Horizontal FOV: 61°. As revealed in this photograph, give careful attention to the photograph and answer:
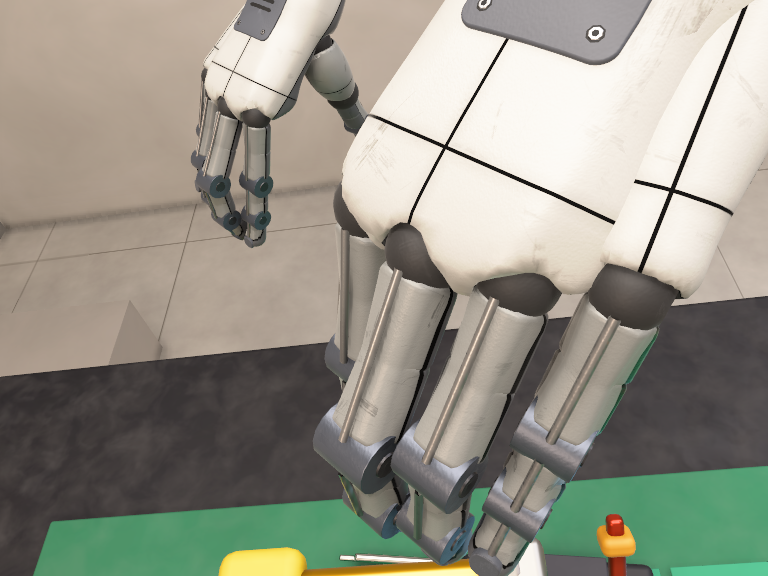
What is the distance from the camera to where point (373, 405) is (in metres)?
0.139

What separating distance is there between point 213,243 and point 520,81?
2173mm

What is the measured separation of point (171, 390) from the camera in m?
0.904

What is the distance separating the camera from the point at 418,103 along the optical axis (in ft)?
0.424

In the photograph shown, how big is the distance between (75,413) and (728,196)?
952mm

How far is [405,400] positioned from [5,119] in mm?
2371

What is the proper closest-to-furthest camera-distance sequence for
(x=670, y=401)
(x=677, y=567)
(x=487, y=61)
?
1. (x=487, y=61)
2. (x=677, y=567)
3. (x=670, y=401)

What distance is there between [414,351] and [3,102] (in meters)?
2.335

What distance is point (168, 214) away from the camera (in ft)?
7.702

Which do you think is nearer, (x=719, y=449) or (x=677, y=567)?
(x=677, y=567)

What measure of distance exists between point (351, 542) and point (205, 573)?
0.543 feet

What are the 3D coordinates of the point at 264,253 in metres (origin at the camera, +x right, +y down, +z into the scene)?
(-0.392, -0.113, 2.129)

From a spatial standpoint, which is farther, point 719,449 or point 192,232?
point 192,232

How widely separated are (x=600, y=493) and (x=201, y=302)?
1.555m

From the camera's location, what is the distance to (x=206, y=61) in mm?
416

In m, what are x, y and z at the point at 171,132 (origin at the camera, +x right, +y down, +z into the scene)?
(-0.699, -0.511, 2.134)

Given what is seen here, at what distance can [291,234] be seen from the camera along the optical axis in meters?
2.170

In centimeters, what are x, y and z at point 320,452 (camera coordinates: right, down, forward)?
(-1.5, 3.8, 14.9)

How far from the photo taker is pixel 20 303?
7.073 ft

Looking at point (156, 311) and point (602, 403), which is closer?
point (602, 403)

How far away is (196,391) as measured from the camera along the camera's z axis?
89.6cm

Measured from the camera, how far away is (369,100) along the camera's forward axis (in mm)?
2052

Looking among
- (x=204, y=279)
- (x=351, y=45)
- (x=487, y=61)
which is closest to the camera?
(x=487, y=61)
